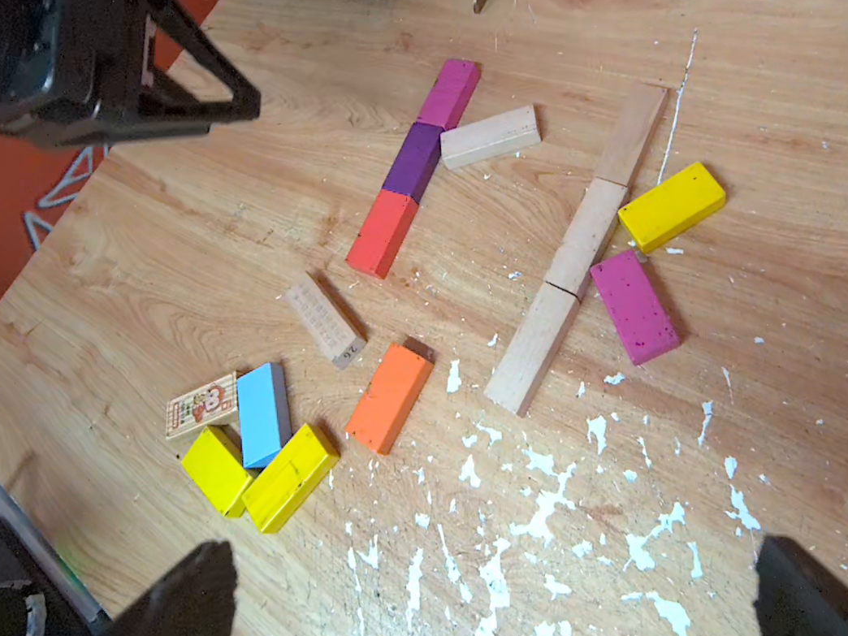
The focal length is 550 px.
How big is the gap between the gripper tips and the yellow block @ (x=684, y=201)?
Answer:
About 28.3 cm from the yellow block @ (x=684, y=201).
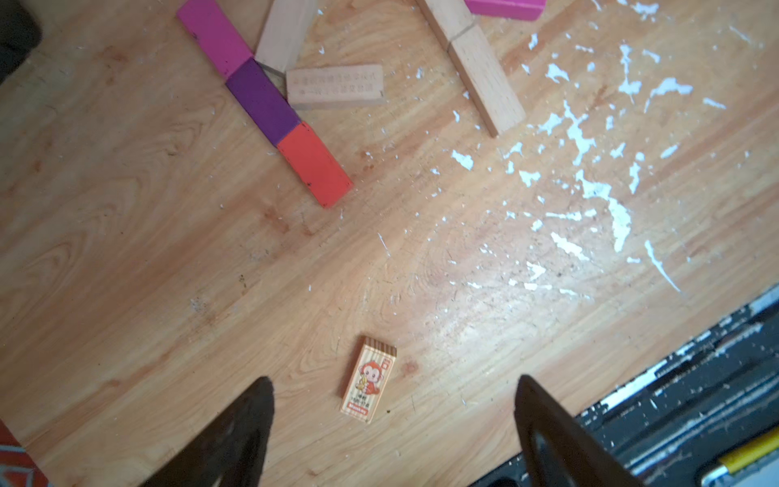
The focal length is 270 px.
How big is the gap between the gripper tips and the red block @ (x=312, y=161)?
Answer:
About 17.2 cm from the red block @ (x=312, y=161).
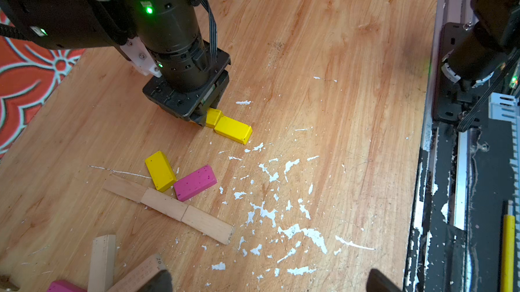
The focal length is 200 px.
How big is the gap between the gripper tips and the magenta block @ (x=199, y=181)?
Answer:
About 23.3 cm from the magenta block @ (x=199, y=181).
